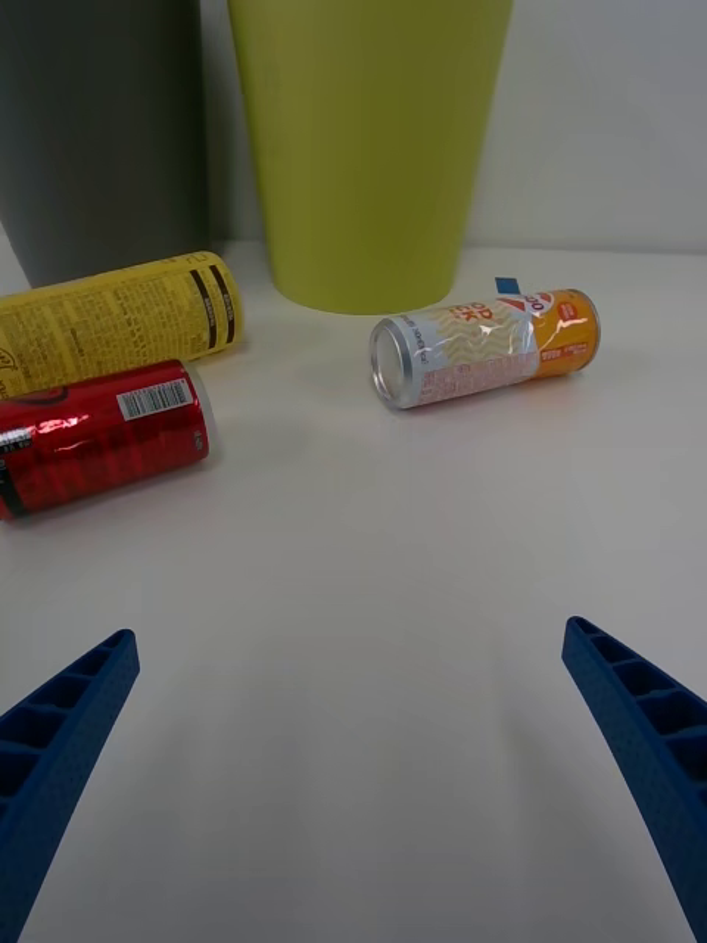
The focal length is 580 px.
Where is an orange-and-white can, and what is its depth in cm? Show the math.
Location: (483, 346)
Edge pixels: (373, 368), (600, 324)
Size in pixels = sqrt((600 - 373)^2 + (368 - 324)^2) = 231 px
Physical size ≈ 13.9 cm
Depth = focal length * physical size / size in pixels = 580 * 13.9 / 231 = 34.9 cm
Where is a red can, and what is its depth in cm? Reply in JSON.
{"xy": [96, 438], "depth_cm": 25.4}
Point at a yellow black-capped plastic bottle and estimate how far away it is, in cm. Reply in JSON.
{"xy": [120, 320], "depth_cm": 32.8}
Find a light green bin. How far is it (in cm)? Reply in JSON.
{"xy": [370, 149], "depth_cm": 36.6}
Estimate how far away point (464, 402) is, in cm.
35.0
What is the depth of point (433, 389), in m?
0.32
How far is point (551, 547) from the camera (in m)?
0.26
